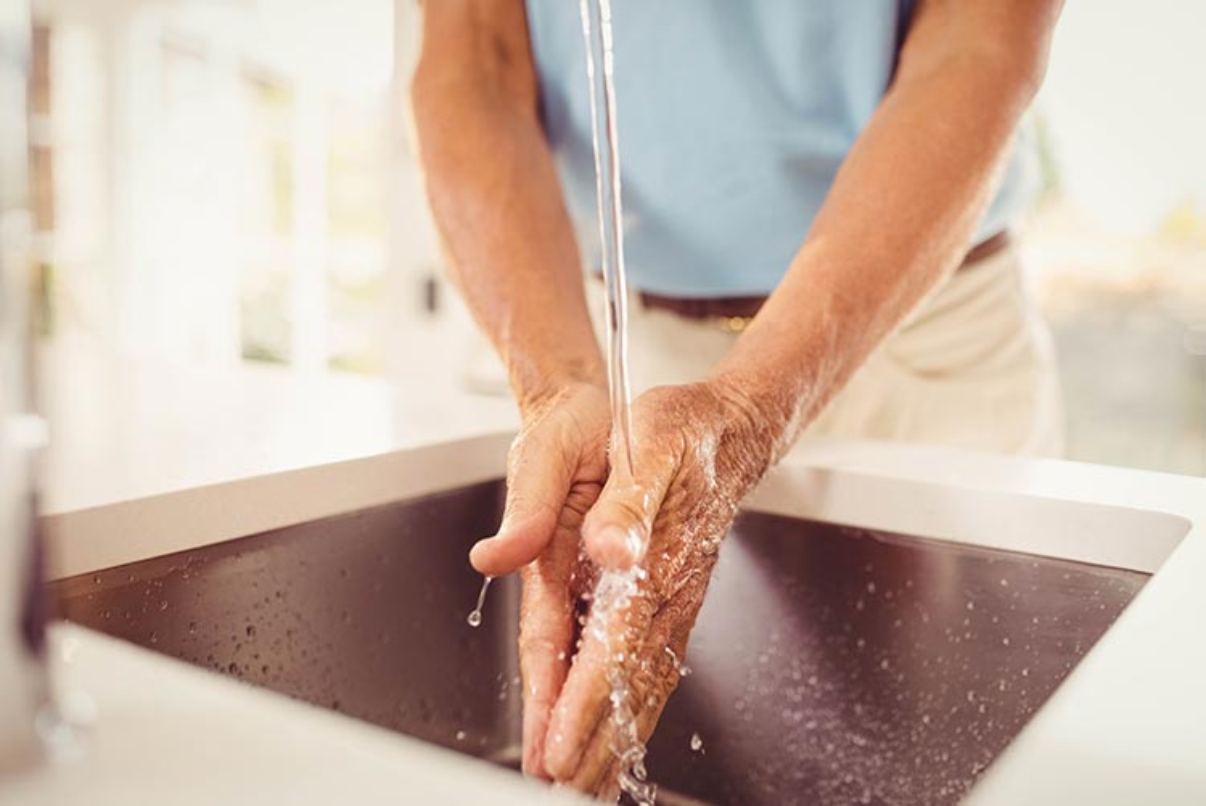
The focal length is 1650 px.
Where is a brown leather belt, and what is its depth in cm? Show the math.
Position in the image: (750, 304)
Edges: (647, 308), (1010, 240)
Apparent size = √((1010 - 647)² + (308 - 240)²) = 369 px
True size ≈ 28.0 cm
Depth = focal length · true size / apparent size = 1650 · 28.0 / 369 = 125.2 cm
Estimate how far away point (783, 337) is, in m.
0.921
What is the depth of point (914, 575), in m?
0.914
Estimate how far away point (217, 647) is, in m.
0.862
